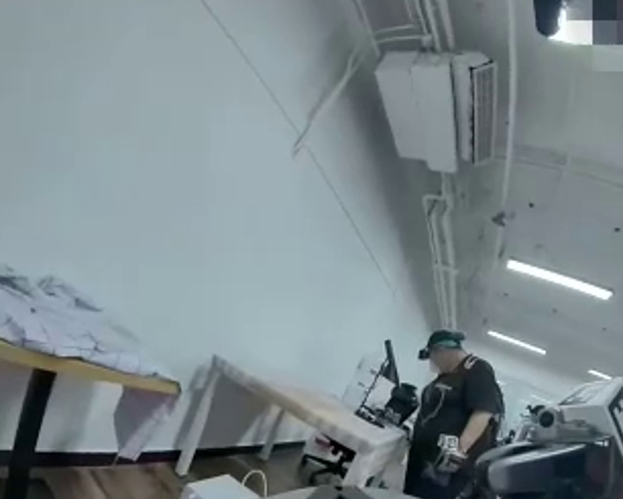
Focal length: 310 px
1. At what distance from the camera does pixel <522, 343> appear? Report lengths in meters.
around 5.335 m
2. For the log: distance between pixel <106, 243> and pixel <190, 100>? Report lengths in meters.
around 0.727 m
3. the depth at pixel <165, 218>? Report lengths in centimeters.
around 139.3 cm
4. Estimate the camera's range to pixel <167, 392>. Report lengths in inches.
around 31.8 in
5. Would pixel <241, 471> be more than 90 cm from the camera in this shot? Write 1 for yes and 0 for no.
1
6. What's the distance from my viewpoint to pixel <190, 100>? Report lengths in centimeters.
around 137.6 cm
